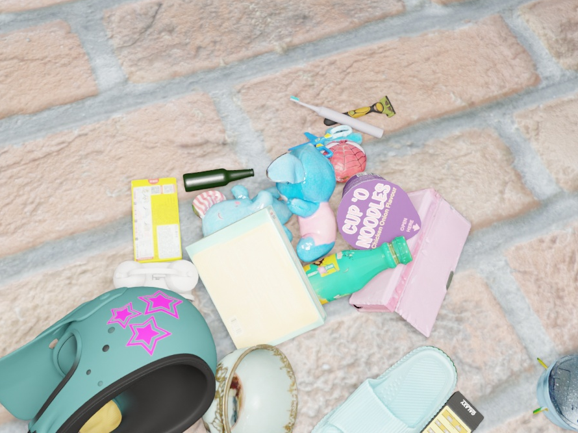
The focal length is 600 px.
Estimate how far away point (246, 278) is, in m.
0.88
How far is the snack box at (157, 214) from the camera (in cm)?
99.7
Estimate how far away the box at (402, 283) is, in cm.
100.8
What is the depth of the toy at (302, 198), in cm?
94.8
